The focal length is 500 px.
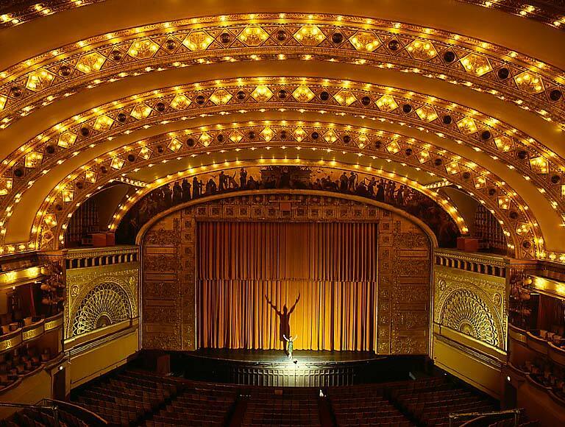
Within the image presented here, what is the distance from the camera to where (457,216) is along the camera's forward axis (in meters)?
20.8

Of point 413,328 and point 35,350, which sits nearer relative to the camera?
point 35,350

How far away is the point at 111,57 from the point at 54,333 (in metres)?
11.3

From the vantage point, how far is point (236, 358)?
842 inches

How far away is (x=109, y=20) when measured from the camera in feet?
28.1

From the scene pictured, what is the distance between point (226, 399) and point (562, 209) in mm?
11826

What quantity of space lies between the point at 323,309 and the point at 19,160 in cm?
1415

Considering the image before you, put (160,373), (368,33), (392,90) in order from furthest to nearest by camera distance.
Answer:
(160,373) > (392,90) > (368,33)

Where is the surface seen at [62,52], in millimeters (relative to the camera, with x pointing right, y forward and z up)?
(-3980, 9117, 2913)

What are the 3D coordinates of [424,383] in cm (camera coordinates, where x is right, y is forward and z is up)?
(550, 1945, -656)

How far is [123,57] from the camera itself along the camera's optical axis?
32.2 ft

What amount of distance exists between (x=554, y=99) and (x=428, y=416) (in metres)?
9.32

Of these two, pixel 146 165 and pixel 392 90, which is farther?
pixel 146 165

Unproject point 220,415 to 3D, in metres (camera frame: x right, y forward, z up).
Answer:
(-1.84, 14.88, -5.97)

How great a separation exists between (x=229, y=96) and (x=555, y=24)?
26.3 feet

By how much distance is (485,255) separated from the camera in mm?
18250

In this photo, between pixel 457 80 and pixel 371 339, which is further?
pixel 371 339

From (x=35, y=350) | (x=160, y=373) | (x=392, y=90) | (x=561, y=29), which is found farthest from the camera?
(x=160, y=373)

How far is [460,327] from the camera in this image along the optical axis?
65.4ft

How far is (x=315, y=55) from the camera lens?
965 centimetres

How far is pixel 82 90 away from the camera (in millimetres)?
10742

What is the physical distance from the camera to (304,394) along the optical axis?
18.2m

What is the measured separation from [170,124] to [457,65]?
29.1 ft
